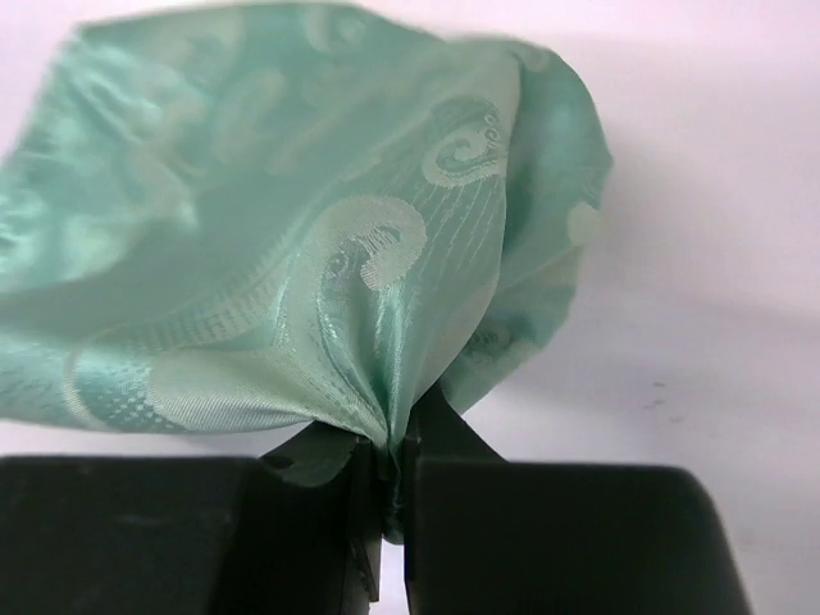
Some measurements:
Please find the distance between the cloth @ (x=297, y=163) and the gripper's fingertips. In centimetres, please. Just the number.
19.5

